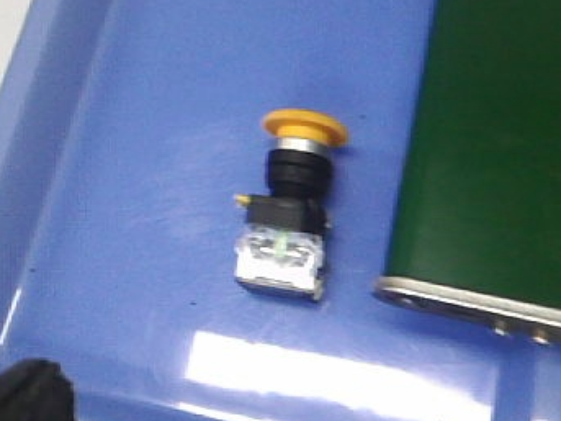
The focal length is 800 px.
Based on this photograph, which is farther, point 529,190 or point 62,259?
point 62,259

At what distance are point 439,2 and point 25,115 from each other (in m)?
0.190

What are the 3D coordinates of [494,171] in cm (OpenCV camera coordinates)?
(7.8, -1.4, 28.8)

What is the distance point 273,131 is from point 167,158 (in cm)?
5.8

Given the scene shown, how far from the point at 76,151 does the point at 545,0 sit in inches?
8.75

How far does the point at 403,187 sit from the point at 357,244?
61mm

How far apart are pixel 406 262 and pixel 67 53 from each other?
0.669 feet

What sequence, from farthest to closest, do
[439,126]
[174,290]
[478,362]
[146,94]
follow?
[146,94] > [174,290] > [478,362] > [439,126]

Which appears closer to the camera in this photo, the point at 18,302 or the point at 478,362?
the point at 478,362

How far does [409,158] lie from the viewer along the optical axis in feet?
0.988

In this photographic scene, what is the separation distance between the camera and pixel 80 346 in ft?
1.179

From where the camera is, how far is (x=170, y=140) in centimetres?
38.5

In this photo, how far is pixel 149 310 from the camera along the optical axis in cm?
35.9

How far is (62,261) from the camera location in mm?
373

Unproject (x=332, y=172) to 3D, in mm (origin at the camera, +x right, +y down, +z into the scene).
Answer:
(24, -17, 365)

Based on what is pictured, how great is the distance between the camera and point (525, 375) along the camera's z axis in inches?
11.95

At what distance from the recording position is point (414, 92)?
0.371 m

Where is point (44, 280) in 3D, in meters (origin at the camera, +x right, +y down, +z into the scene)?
(-0.106, 0.032, 0.372)

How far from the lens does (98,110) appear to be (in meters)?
0.395

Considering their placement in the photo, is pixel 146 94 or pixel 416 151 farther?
pixel 146 94

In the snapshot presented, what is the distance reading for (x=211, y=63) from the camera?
1.294 ft

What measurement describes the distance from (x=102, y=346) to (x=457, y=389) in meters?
0.155

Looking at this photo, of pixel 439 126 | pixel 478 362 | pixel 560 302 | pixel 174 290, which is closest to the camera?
pixel 560 302
